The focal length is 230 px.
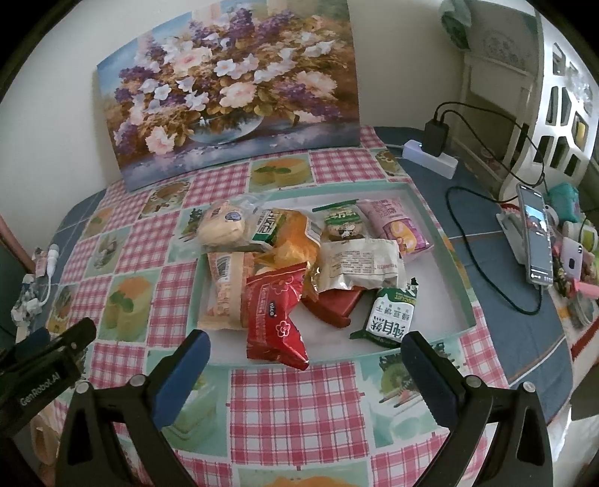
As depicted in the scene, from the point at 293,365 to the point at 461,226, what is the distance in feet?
1.024

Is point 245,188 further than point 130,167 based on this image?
No

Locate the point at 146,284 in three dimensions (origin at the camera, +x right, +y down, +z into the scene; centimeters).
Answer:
(-23.2, 3.0, 28.1)

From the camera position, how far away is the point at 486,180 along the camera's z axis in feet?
1.191

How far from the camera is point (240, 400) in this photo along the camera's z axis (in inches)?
7.40

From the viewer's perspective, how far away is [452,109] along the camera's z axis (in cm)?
42.6

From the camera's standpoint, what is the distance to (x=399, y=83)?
41.1cm

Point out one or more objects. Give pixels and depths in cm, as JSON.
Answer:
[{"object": "orange bag", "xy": [295, 239], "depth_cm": 21.8}, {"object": "pale crumpled wrapper", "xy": [359, 264], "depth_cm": 21.3}, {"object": "red packet", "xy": [273, 318], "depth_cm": 17.3}, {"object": "green-and-white biscuit pack", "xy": [389, 318], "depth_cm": 20.0}, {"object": "long bread pack", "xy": [224, 292], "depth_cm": 21.4}, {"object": "round bun", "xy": [222, 226], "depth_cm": 23.3}]

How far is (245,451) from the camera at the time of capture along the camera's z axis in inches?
5.99

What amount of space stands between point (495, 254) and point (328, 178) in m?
0.301

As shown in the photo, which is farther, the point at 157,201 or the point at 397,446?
the point at 157,201

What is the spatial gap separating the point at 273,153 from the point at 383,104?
32.1 centimetres

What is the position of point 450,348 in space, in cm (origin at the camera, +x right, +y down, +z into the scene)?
(15.7, 9.0, 19.6)

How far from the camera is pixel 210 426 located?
16.9 cm

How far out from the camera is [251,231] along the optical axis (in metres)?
0.276

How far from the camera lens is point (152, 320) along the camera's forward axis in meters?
0.249

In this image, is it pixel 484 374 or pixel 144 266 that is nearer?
pixel 484 374

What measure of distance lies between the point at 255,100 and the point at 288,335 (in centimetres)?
43.7
